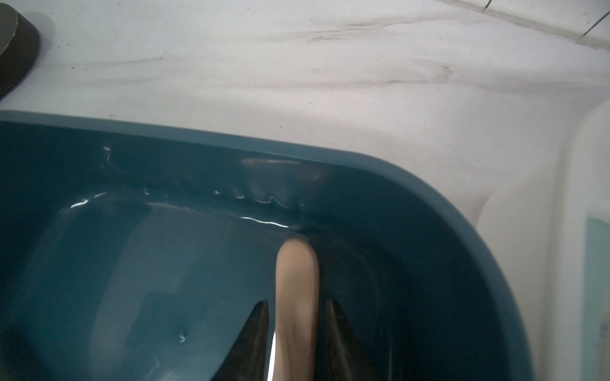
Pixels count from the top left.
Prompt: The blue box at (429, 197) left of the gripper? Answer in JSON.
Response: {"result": false}

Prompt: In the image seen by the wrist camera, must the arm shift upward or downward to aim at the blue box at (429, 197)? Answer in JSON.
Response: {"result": "up"}

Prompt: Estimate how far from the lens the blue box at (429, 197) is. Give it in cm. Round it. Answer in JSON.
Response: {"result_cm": 7}

